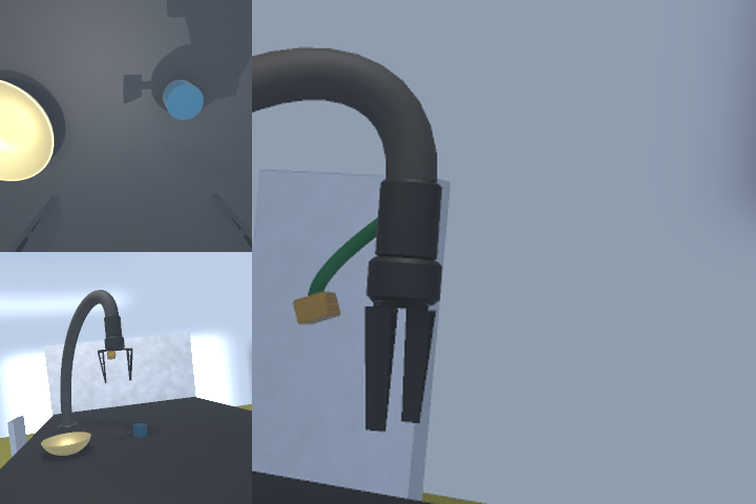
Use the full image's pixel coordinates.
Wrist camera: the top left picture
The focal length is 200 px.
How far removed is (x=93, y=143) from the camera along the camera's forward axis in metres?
0.328

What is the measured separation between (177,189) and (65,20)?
32.1 cm

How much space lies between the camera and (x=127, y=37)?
267 millimetres

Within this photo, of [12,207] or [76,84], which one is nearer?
[76,84]

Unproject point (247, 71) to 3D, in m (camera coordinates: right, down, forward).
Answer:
(0.171, -0.077, 0.274)

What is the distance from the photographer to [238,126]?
30.5cm

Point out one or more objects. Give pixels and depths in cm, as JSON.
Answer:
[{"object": "bowl", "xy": [4, 130], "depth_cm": 32.4}, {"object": "cylinder", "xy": [182, 100], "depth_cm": 25.4}]

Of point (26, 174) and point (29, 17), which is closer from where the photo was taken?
point (29, 17)

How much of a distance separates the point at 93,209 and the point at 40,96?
22.9 centimetres

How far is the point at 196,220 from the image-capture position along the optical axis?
14.90 inches

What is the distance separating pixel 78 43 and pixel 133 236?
370mm

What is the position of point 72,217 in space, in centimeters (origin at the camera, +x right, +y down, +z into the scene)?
(-10.5, 17.9, 39.0)

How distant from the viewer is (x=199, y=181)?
346 millimetres

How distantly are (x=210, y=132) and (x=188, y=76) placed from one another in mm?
96

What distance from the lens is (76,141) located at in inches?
12.94

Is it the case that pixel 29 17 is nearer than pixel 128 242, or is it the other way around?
pixel 29 17

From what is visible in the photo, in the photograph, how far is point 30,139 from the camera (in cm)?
32.7

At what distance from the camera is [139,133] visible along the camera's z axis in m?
0.318
